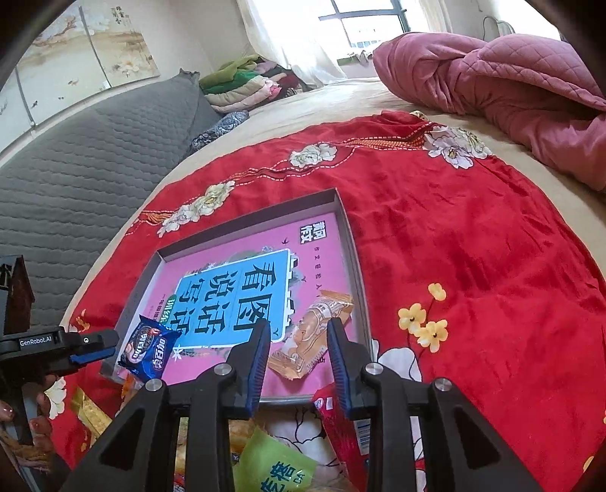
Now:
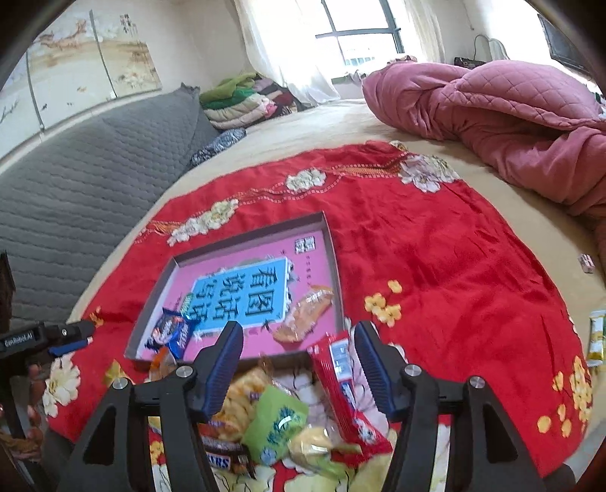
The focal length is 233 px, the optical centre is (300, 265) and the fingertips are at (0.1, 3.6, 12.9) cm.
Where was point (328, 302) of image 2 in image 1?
[345, 316]
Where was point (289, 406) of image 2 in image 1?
[286, 463]
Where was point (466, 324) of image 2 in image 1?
[531, 348]
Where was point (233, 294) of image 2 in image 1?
[220, 299]
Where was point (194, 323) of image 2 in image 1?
[173, 336]
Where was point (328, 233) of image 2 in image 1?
[344, 216]
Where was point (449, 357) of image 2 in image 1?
[515, 398]
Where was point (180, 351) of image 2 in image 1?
[157, 372]
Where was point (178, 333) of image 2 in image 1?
[153, 349]
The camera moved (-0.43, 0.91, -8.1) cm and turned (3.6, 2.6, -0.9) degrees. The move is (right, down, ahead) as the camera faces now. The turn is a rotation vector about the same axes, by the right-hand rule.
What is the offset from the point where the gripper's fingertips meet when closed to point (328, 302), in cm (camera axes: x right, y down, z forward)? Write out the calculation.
Match in image 1: (345, 316)
Lens distortion: small
Corrected for the turn = (345, 316) rotated by (-3.6, -2.6, 0.9) degrees = (334, 332)
Parallax in y = 332 - 302 = 30 px
Pixels from centre = 332 - 265 = 67 px
Depth = (focal length * move down - pixels from centre * move ahead) / parallax = (233 * 0.91 - 67 * (-8.1)) / 30 = (212.03 - (-542.7)) / 30 = 754.73 / 30 = 25.2 cm
Right of the camera = (x - centre x) * depth / focal length = (328 - 300) * 25.2 / 233 = 3.0 cm
Down from the camera = (y - centre y) * depth / focal length = (302 - 265) * 25.2 / 233 = 4.0 cm
From the fingertips = (right, down, depth) - fingertips = (3.0, 4.0, 25.2) - (0.1, 3.6, 12.9) = (2.9, 0.4, 12.3) cm
Would the fingertips close on that exact spot? no
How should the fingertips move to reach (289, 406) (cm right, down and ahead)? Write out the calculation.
Match in image 1: (286, 463)
Lens distortion: too large to triangulate
Depth by eye ~ 16.2 cm
Right of the camera ~ -0.9 cm
Down from the camera ~ 11.3 cm
From the fingertips = (right, down, depth) - fingertips = (-0.9, 11.3, 16.2) - (0.1, 3.6, 12.9) = (-1.0, 7.7, 3.3) cm
Would the fingertips close on that exact spot? no
